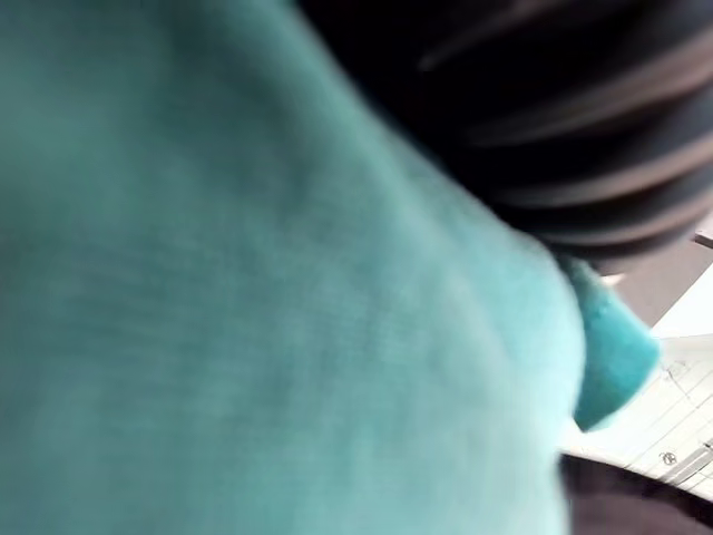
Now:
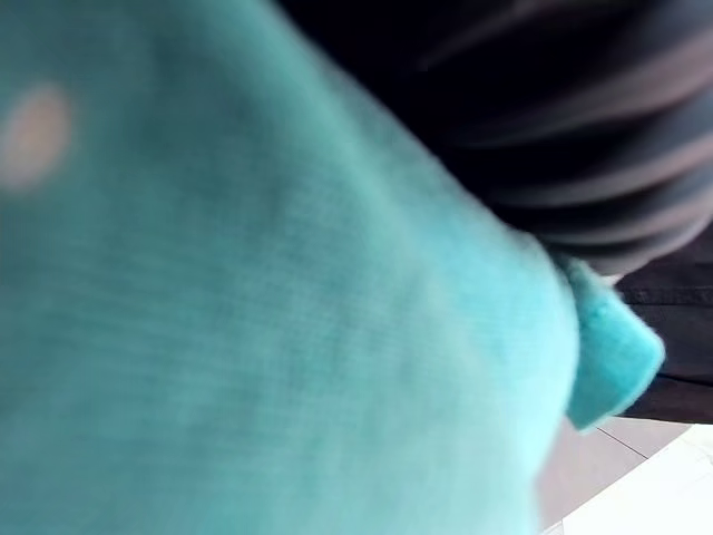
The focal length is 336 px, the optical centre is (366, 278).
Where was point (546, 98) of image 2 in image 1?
on the gripper
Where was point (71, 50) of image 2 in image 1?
out of view
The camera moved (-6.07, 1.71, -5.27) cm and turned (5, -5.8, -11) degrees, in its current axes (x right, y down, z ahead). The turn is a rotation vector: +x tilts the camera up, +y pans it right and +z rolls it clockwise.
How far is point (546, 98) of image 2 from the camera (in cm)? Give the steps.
Same point in image 1: it moves with the camera, so can't triangulate
Depth ≈ 5.2 cm
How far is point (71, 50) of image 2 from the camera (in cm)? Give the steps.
Same point in image 1: out of view, so can't triangulate
Depth ≈ 3.8 cm
